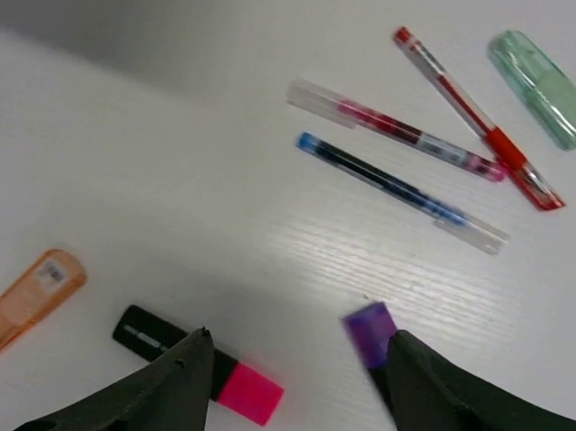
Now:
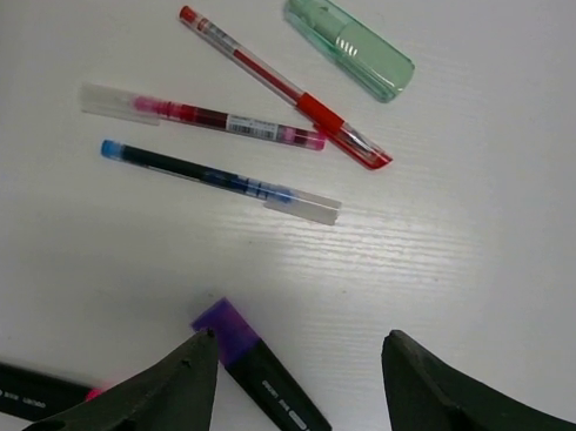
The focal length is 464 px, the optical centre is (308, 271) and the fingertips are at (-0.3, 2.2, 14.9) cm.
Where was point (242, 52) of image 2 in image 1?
[447, 78]
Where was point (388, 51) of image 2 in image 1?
out of view
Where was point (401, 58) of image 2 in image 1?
out of view
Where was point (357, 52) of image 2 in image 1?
[552, 98]
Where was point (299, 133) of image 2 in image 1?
[483, 162]
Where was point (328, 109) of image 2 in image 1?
[515, 146]
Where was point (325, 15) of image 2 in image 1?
[529, 59]
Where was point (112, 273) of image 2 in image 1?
[280, 256]
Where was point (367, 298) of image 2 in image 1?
[513, 333]
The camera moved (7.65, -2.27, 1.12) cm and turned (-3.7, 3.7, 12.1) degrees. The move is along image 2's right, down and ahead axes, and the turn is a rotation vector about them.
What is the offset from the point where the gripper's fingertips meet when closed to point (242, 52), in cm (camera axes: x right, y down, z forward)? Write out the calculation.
In image 1: (447, 78)
Lens distortion: small
Corrected for the turn = (447, 78) rotated by (3.7, -3.7, -12.1) degrees = (372, 23)
Parallax in x = 372 - 242 = 130 px
Pixels from centre = 372 - 308 = 64 px
Depth = (focal length * move right - pixels from centre * move ahead) / parallax = (464 * 7.65 - 64 * 1.12) / 130 = (3549.6 - 71.68) / 130 = 3477.92 / 130 = 26.8 cm
Right of the camera ≈ -3.8 cm
Down from the camera ≈ -12.8 cm
From the fingertips = (right, down, depth) - fingertips = (-3.8, -12.8, 26.8) - (-0.3, 2.2, 14.9) = (-3.5, -15.0, 11.9) cm
Between the fingers? no
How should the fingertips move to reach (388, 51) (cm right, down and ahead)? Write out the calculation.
In image 1: out of view, so can't triangulate
Estimated depth ≈ 26.9 cm
Right of the camera ≈ 4.7 cm
Down from the camera ≈ -12.9 cm
From the fingertips = (right, down, depth) - fingertips = (4.7, -12.9, 26.9) - (-0.3, 2.2, 14.9) = (5.0, -15.1, 12.0) cm
Between the fingers? no
